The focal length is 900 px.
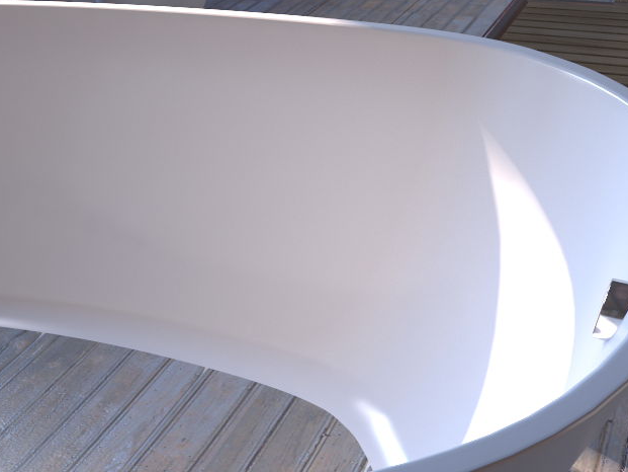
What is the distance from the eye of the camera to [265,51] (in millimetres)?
1654

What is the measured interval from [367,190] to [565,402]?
95cm

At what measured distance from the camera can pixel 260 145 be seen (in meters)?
1.72

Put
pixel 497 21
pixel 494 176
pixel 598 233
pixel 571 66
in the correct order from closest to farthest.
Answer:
pixel 598 233
pixel 571 66
pixel 494 176
pixel 497 21

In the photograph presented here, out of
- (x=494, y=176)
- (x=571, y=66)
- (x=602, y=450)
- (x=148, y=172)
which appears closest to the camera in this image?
(x=571, y=66)

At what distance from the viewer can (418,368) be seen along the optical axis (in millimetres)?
1601

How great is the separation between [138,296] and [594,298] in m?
1.03

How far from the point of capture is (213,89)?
1.72m

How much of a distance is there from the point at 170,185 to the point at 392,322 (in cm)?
53

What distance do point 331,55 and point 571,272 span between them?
0.59m

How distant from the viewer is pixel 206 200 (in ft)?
5.89

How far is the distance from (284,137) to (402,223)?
278 mm

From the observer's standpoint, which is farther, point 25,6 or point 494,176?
point 25,6

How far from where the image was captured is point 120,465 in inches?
62.0

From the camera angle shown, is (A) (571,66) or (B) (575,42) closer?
(A) (571,66)

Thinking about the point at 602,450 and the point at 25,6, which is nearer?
the point at 602,450

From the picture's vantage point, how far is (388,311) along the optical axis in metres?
1.66

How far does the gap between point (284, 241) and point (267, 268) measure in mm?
70

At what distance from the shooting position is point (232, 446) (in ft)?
5.29

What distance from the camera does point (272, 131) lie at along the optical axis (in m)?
1.70

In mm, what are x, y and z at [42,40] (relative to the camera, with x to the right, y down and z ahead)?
(-561, -405, 1810)

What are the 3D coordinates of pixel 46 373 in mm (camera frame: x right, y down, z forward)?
(-545, 279, 1800)

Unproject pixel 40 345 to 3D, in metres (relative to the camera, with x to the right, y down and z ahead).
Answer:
(-0.58, 0.23, 1.88)
